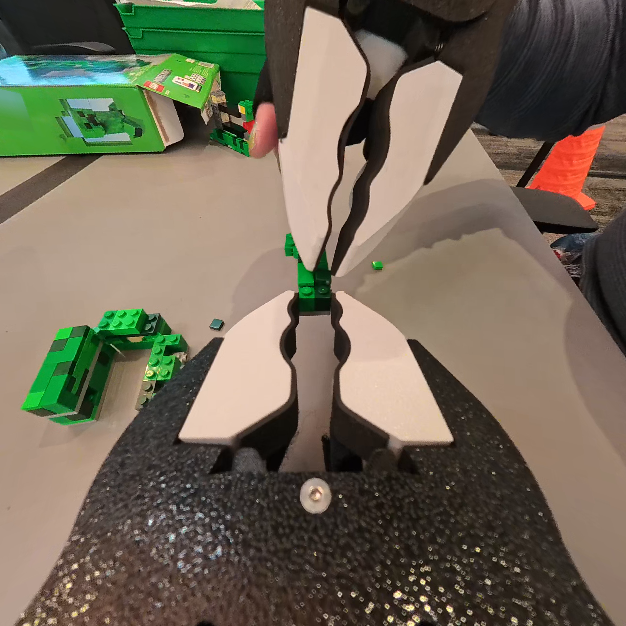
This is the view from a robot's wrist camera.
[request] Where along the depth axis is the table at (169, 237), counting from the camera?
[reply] 26.5 centimeters
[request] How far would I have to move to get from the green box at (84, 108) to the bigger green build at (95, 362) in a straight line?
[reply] 37.3 centimeters
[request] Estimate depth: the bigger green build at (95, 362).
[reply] 16.1 centimeters
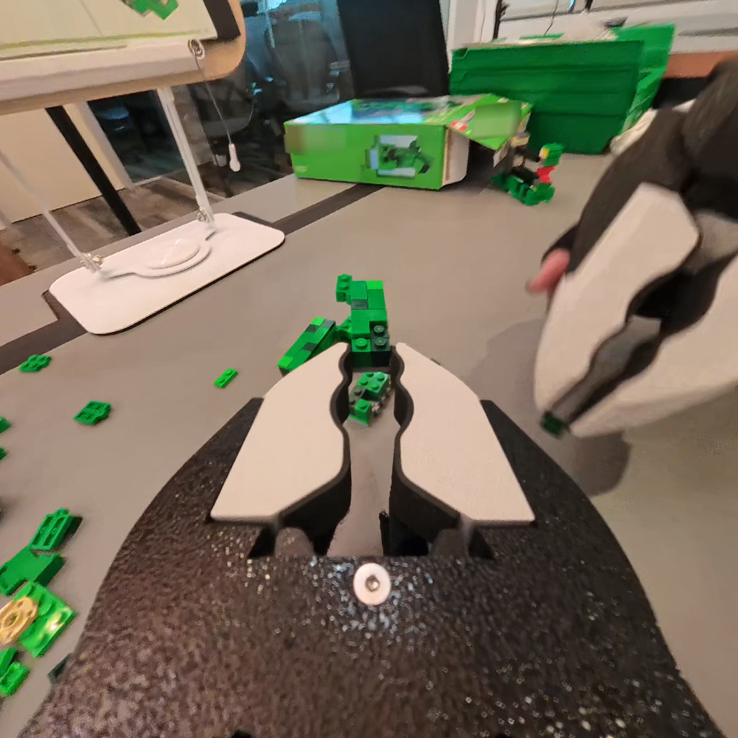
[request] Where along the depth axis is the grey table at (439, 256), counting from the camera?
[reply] 32.4 centimeters
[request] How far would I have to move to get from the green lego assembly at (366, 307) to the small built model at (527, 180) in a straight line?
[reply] 38.4 centimeters
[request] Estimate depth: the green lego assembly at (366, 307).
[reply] 14.1 centimeters
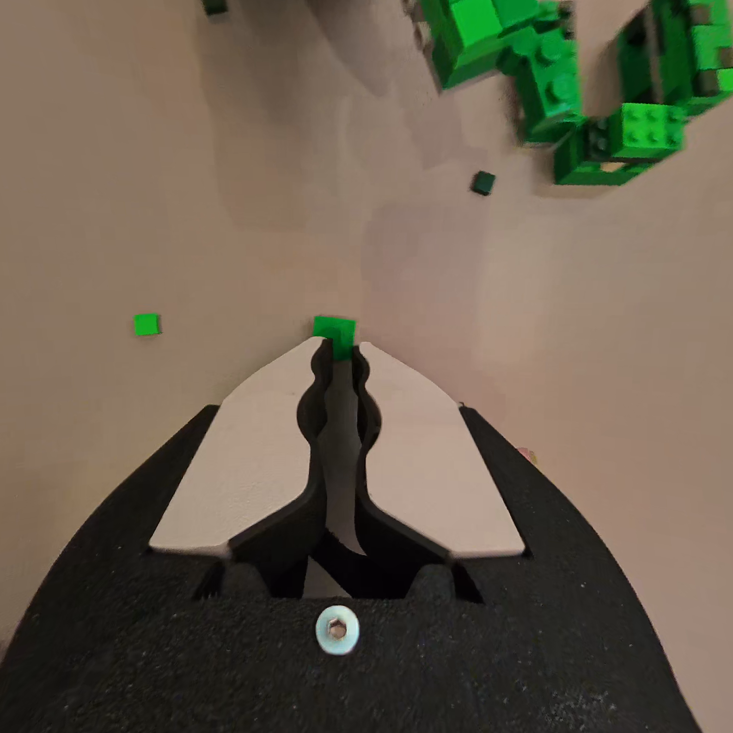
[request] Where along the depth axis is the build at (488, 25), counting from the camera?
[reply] 7.4 centimeters
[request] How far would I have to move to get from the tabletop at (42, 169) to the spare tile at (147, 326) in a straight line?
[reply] 7.2 centimeters
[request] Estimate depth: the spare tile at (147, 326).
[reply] 13.6 centimeters
